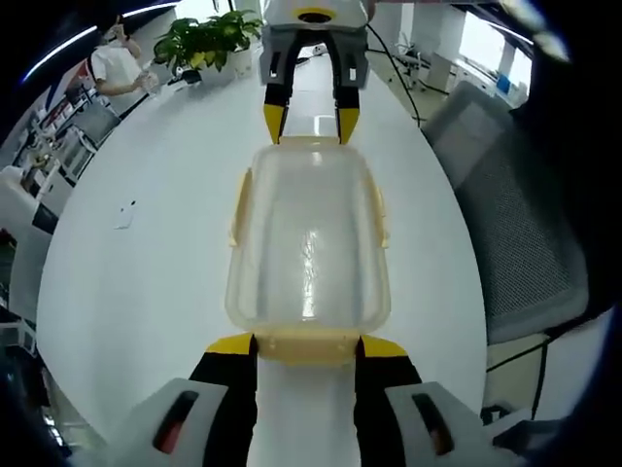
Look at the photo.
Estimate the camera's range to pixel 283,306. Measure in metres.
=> Depth: 0.164 metres.
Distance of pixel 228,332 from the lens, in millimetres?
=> The depth is 200 millimetres.
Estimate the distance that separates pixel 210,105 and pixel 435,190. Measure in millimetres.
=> It comes to 592 millimetres.
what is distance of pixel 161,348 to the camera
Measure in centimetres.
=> I'd say 18.6 centimetres.
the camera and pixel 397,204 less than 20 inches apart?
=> Yes
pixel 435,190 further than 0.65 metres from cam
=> No
